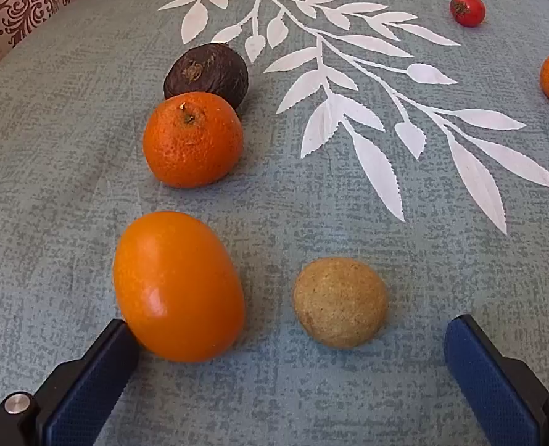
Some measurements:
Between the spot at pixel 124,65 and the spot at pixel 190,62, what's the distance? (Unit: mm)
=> Approx. 58 millimeters.
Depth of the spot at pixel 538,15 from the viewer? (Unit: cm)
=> Approx. 23.6 centimeters.
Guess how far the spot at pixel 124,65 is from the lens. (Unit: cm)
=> Approx. 19.5 centimeters.
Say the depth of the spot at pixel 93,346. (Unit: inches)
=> Approx. 3.5 inches.
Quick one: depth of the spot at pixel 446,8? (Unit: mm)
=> Approx. 237 millimeters.
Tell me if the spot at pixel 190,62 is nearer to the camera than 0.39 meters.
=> Yep.
